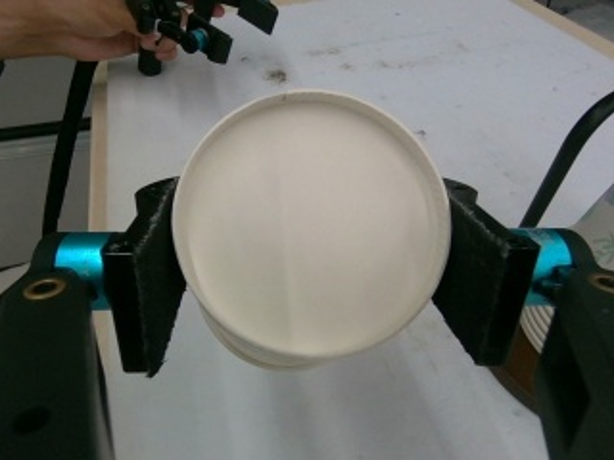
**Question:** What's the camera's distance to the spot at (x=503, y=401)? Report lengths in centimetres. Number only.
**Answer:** 21.3

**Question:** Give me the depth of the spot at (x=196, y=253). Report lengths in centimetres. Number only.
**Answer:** 8.9

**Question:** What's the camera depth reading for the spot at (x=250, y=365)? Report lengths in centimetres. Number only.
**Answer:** 21.9

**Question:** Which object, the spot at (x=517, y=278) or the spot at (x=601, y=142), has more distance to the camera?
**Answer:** spot at (x=601, y=142)

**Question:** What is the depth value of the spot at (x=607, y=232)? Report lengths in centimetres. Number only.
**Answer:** 17.2

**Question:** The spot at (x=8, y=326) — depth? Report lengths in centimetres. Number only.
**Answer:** 5.8

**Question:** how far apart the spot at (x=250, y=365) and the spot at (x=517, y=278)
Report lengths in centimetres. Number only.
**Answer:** 16.6

